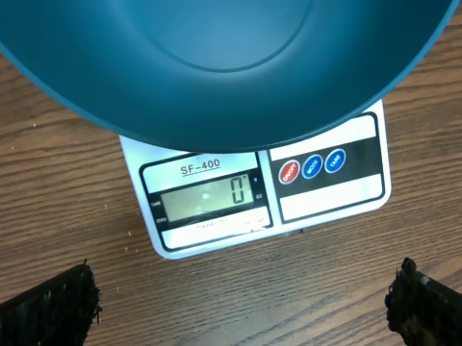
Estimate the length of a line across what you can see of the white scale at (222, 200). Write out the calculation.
Actual size ≈ 15.3 cm
Edge pixels: (137, 199), (388, 164)
Apparent size = √((388 - 137)² + (199 - 164)²) = 253 px
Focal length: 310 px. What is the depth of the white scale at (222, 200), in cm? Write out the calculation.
Distance = focal length · actual size / apparent size = 310 · 15.3 / 253 = 18.7 cm
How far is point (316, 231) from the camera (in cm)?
21.2
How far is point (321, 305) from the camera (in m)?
0.22
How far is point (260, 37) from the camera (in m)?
0.17
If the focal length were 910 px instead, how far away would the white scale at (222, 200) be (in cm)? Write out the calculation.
Distance = focal length · actual size / apparent size = 910 · 15.3 / 253 = 55.0 cm
